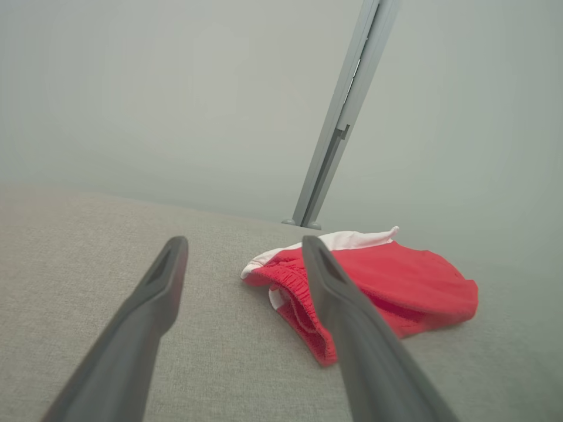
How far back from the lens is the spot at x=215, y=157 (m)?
Close to 0.654 m.

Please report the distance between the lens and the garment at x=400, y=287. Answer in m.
0.289 m, roughly.

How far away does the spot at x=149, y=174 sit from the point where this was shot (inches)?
25.4 in or so.

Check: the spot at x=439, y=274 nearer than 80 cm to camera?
yes

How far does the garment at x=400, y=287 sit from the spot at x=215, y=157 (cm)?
It comes to 49.1 cm.

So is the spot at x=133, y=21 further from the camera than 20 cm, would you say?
yes

